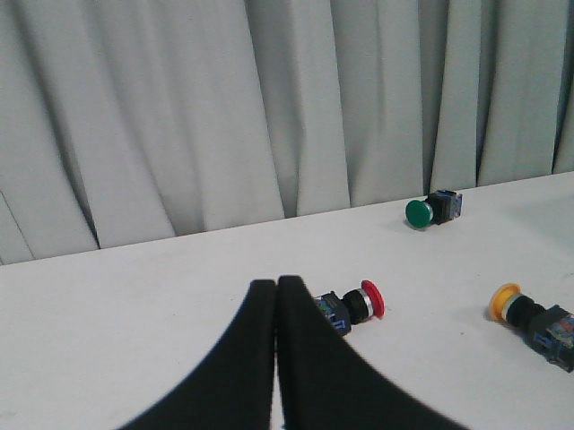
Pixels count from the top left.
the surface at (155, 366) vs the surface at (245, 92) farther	surface at (245, 92)
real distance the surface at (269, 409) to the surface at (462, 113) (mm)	629
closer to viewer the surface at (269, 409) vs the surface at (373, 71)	surface at (269, 409)
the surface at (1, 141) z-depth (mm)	553
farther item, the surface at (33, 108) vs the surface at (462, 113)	surface at (462, 113)
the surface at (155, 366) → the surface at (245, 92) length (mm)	338
